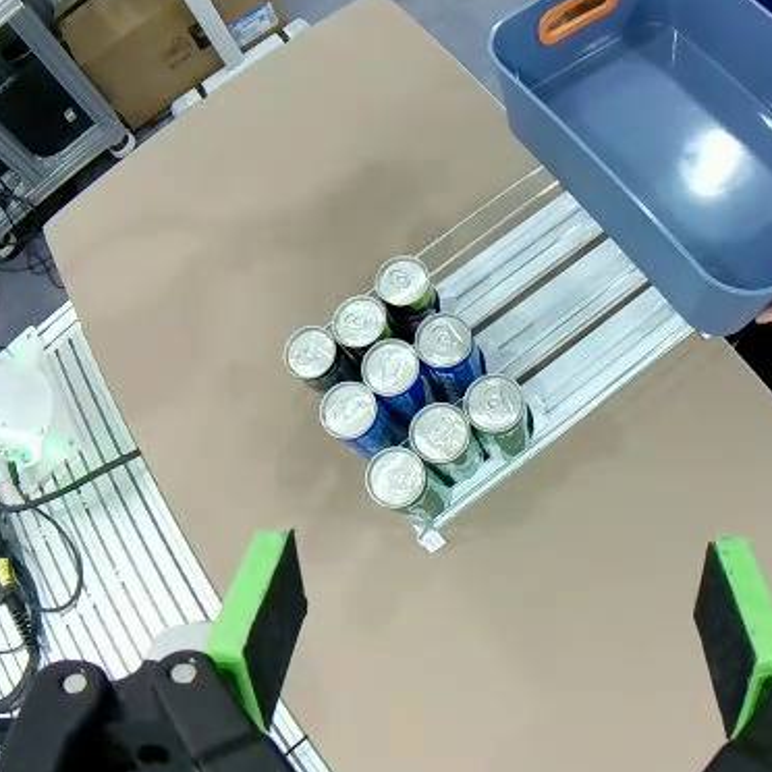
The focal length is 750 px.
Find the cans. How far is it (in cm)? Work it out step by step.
Pixel: (401, 395)
Edge pixels: (376, 395), (418, 362)
Size in the image = √((418 - 376)² + (395 - 362)²) = 53 px
Actual size ≈ 4.7 cm
Distance = focal length · actual size / size in the image = 750 · 4.7 / 53 = 66.5 cm
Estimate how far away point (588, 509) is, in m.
0.729
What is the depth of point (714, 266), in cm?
53.2
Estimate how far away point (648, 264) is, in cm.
51.0
